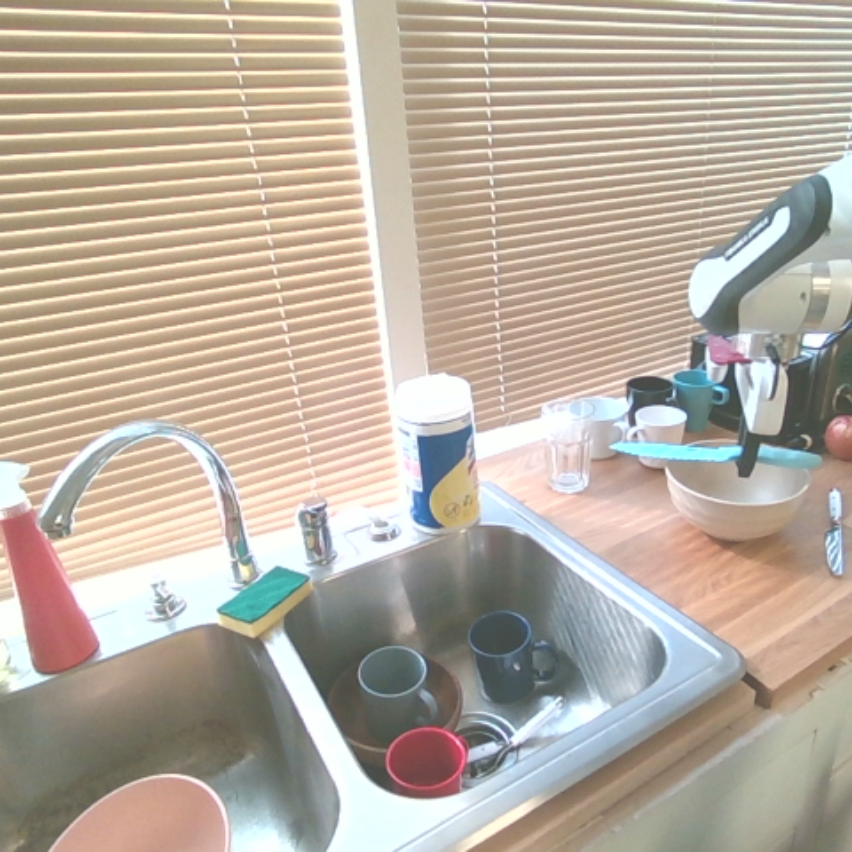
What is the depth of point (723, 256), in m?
0.726
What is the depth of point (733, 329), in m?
0.768
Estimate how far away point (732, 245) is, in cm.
70.9
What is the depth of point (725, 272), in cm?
72.3
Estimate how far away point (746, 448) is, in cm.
94.0
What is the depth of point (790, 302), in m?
0.743
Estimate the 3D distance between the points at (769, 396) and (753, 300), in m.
0.144
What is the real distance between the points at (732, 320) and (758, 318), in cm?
2.8
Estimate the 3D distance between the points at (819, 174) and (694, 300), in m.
0.202
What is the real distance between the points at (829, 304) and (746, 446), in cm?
25.2
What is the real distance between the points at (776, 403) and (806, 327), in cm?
10.6
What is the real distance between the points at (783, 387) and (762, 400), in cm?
2.7
